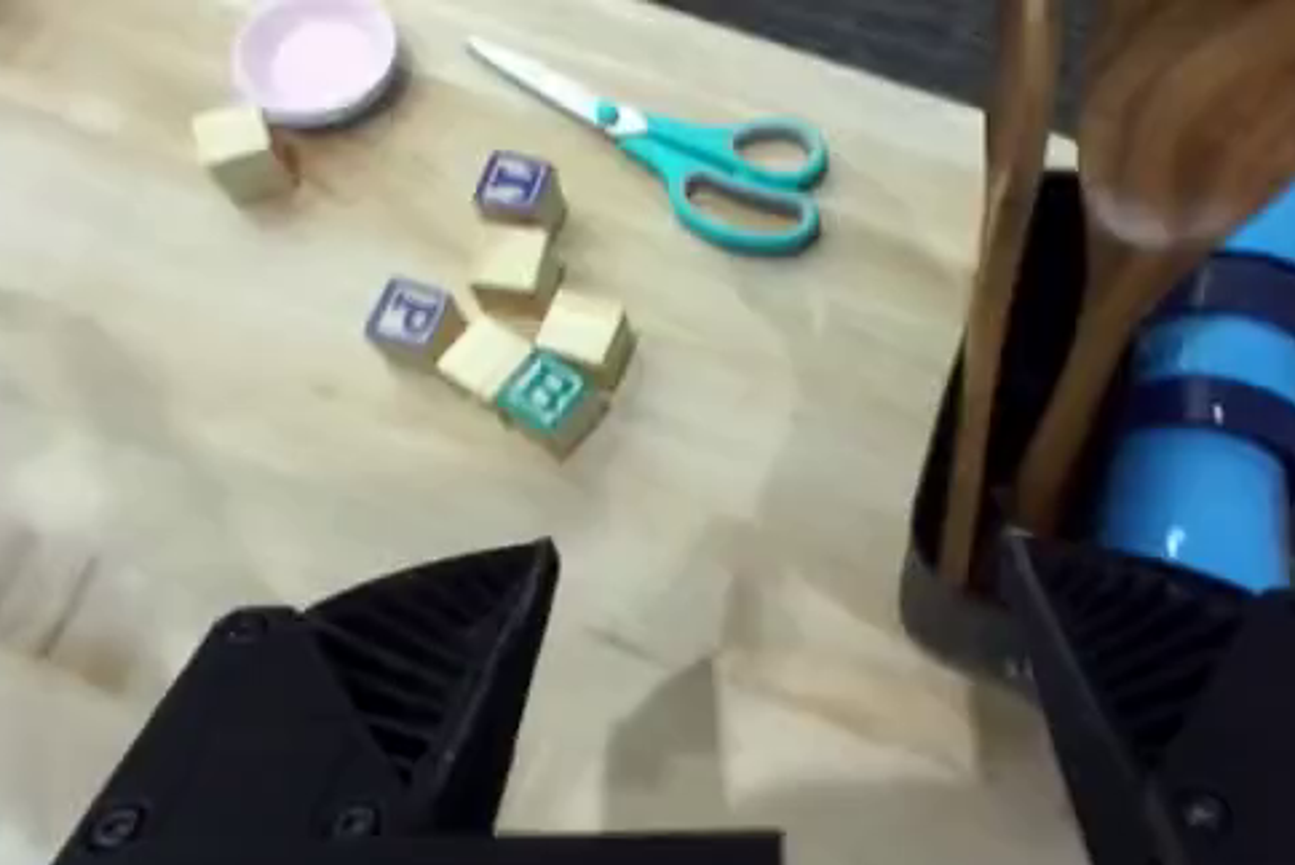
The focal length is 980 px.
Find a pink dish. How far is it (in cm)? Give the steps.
Position in the image: (317, 44)
Endpoints: (234, 62), (397, 62)
Apparent size = 397 − 234 = 163 px
Real size ≈ 8.1 cm
Distance = focal length × real size ÷ apparent size = 980 × 8.1 ÷ 163 = 48.7 cm
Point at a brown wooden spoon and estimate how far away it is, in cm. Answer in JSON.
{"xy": [1031, 76], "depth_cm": 21.6}
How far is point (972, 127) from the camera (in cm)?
49.8
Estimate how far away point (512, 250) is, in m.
0.426
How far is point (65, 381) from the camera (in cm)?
43.0
